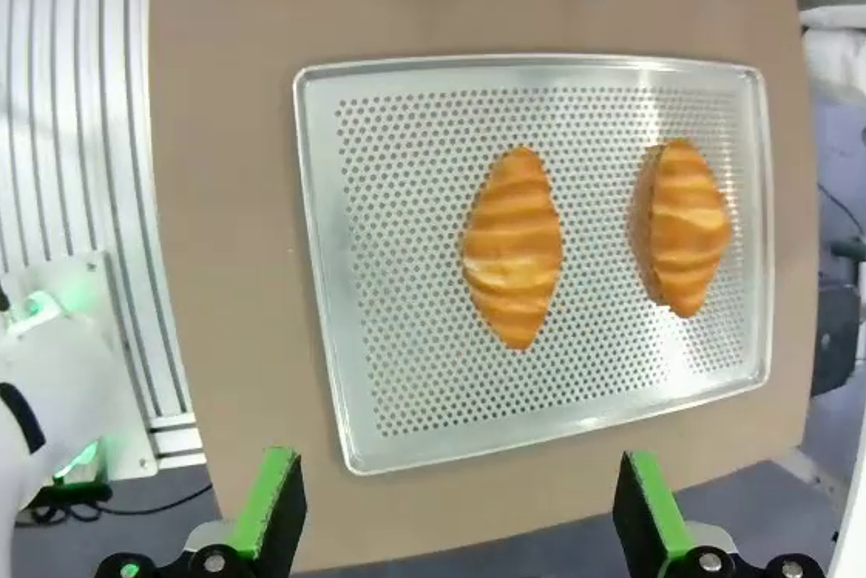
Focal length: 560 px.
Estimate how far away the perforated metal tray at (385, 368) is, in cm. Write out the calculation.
True size ≈ 30.7 cm
Edges: (526, 56), (560, 436)
Size in the image = sqrt((560 - 526)^2 + (436 - 56)^2) = 382 px
Distance from the camera = focal length * true size / size in the image = 560 * 30.7 / 382 = 45.0 cm
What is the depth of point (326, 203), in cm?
38.8
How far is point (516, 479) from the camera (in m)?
0.464
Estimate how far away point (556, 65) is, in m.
0.407
